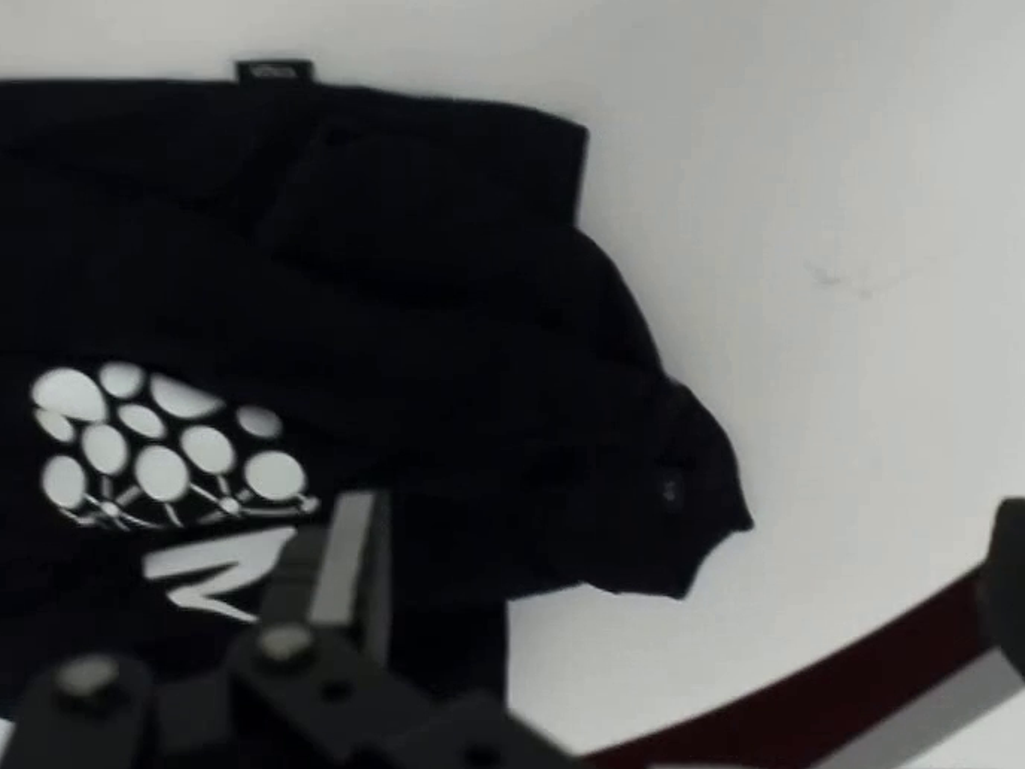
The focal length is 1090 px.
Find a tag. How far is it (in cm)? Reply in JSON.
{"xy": [274, 72], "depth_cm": 36.5}
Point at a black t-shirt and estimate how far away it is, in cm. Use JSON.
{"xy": [30, 325], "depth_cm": 38.1}
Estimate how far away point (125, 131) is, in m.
0.372
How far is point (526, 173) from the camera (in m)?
0.356
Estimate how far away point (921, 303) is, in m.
0.381
